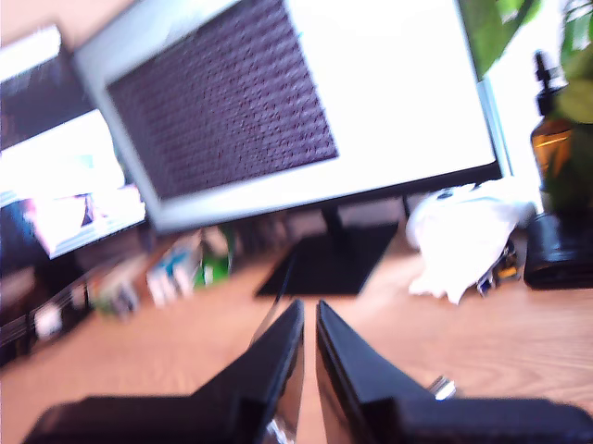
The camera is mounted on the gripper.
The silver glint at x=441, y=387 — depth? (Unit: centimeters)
roughly 33.8 cm
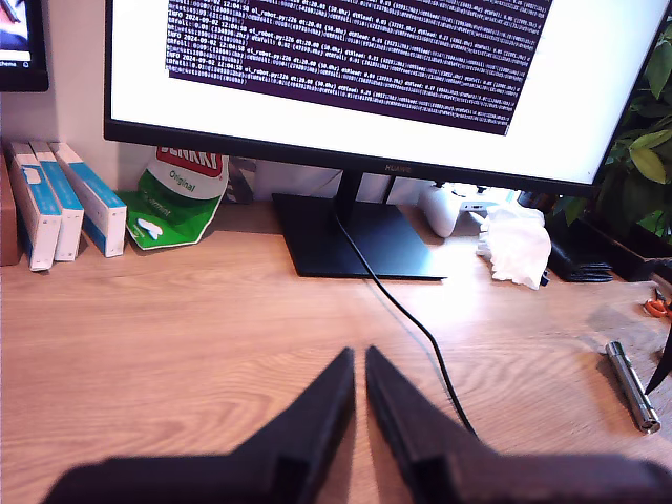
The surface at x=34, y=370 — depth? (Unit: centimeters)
roughly 32.2 cm
